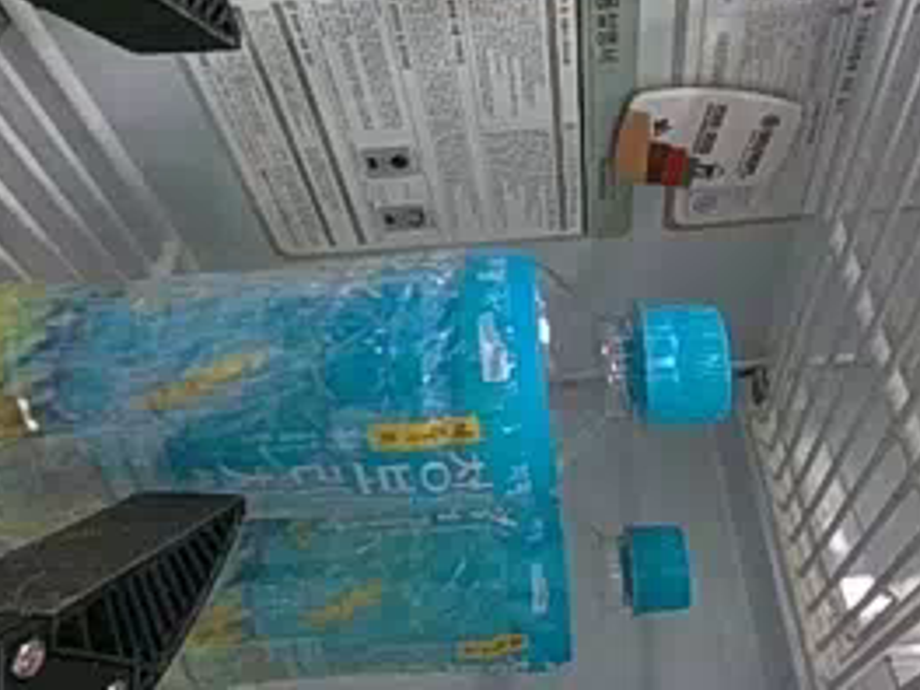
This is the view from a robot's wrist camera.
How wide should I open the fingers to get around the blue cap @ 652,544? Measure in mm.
~23 mm
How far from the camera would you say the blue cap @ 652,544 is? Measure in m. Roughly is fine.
~0.28 m
